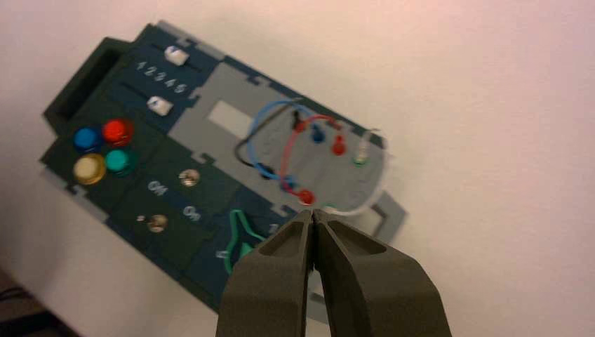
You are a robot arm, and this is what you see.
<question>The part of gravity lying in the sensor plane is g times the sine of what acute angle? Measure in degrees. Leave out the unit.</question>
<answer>15</answer>
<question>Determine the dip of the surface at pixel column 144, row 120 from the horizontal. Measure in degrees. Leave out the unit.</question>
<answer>1</answer>
